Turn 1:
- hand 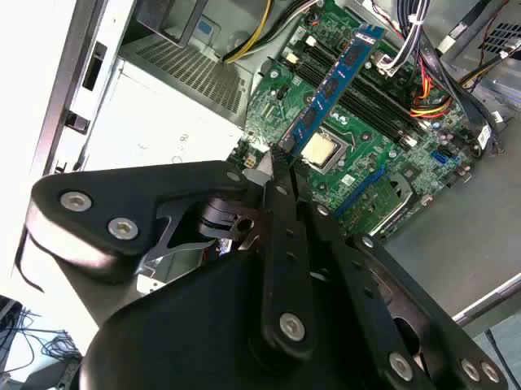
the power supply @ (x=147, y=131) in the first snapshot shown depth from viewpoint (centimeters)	19.7
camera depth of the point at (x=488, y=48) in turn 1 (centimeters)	27.4
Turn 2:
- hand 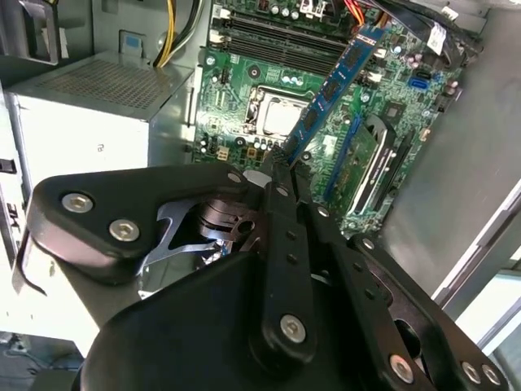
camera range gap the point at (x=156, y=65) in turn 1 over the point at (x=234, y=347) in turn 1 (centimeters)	13.3
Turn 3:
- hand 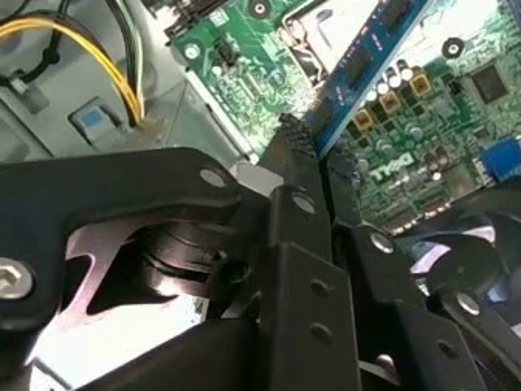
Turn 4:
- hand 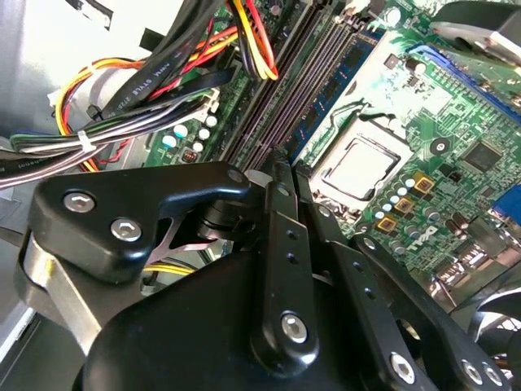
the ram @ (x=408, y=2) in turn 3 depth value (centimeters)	15.2
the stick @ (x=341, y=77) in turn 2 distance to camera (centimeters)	14.8
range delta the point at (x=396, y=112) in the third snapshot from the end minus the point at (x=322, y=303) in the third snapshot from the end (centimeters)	24.4
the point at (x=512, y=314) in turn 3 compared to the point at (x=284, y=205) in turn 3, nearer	point at (x=284, y=205) in turn 3
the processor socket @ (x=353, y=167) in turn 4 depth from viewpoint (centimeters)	20.0
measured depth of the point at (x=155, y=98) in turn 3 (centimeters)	35.5
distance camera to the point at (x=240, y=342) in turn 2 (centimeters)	6.3
